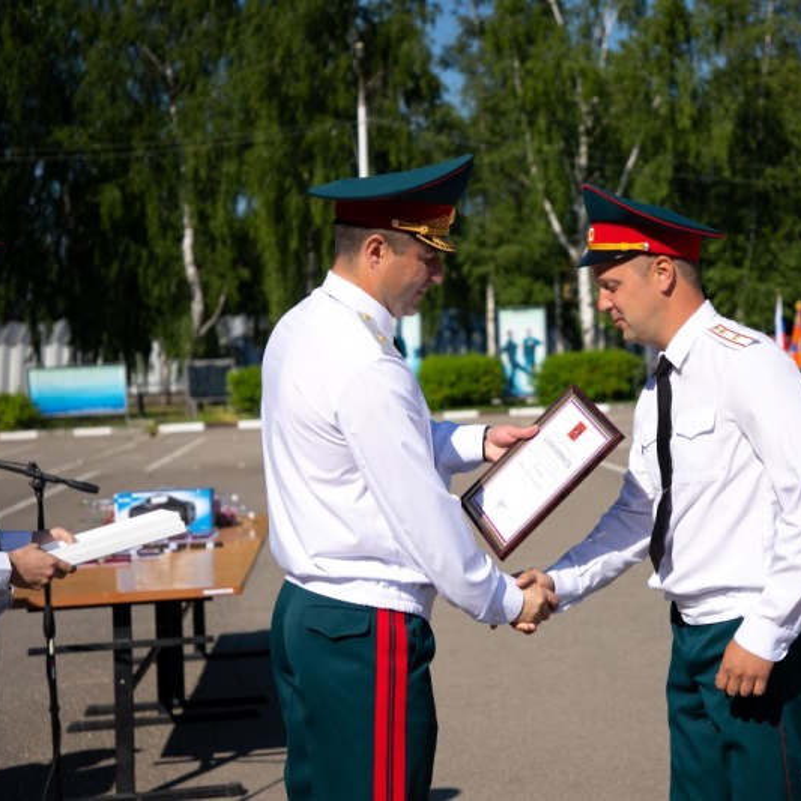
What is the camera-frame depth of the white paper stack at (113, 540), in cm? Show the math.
Edge pixels: (53, 556), (181, 516)
True size parallel to the image plane ≈ 37.3 cm
Apparent size = sqrt((181 - 53)^2 + (556 - 516)^2) = 134 px
Focal length ≈ 1420 px
Distance = focal length * true size / apparent size = 1420 * 37.3 / 134 = 395.3 cm
